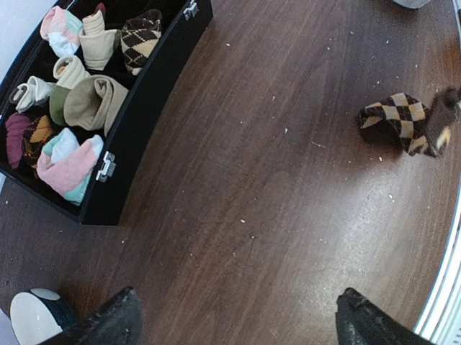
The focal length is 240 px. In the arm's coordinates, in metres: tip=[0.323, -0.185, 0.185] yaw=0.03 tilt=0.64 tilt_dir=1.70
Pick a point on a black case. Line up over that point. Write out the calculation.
Black case: at (184, 23)
Where the gripper would land: (250, 259)
Offset right in the image ≈ -0.079 m
Offset up in the image ≈ 0.284 m
Image right, in the arm's axes = (cos(yaw), sin(yaw)) = (cos(0.03), sin(0.03)) = (1.000, 0.030)
Image up, in the arm's axes = (-sin(yaw), cos(yaw)) = (-0.030, 1.000)
Move = offset right · image right + offset up · image up = -0.079 · (1.000, 0.030) + 0.284 · (-0.030, 1.000) = (-0.088, 0.282) m
Target = tip + move = (0.323, -0.185) + (-0.088, 0.282) = (0.235, 0.097) m
Length of the move = √((-0.088)² + 0.282²) = 0.295 m
Lined up before moving (within 0.02 m)? 0.295 ≥ 0.02, so no
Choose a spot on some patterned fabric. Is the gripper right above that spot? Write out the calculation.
Patterned fabric: at (404, 111)
Where the gripper would land: (250, 259)
Offset right in the image ≈ 0.181 m
Offset up in the image ≈ 0.158 m
Image right, in the arm's axes = (cos(yaw), sin(yaw)) = (cos(0.03), sin(0.03)) = (1.000, 0.030)
Image up, in the arm's axes = (-sin(yaw), cos(yaw)) = (-0.030, 1.000)
Move = offset right · image right + offset up · image up = 0.181 · (1.000, 0.030) + 0.158 · (-0.030, 1.000) = (0.176, 0.163) m
Target = tip + move = (0.323, -0.185) + (0.176, 0.163) = (0.499, -0.022) m
Length of the move = √(0.176² + 0.163²) = 0.240 m
Lined up (within 0.02 m)? 0.240 ≥ 0.02, so no
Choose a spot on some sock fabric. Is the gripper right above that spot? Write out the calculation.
Sock fabric: at (69, 72)
Where the gripper would land: (250, 259)
Offset right in the image ≈ -0.207 m
Offset up in the image ≈ 0.202 m
Image right, in the arm's axes = (cos(yaw), sin(yaw)) = (cos(0.03), sin(0.03)) = (1.000, 0.030)
Image up, in the arm's axes = (-sin(yaw), cos(yaw)) = (-0.030, 1.000)
Move = offset right · image right + offset up · image up = -0.207 · (1.000, 0.030) + 0.202 · (-0.030, 1.000) = (-0.213, 0.196) m
Target = tip + move = (0.323, -0.185) + (-0.213, 0.196) = (0.110, 0.011) m
Length of the move = √((-0.213)² + 0.196²) = 0.289 m
Lined up (within 0.02 m)? 0.289 ≥ 0.02, so no
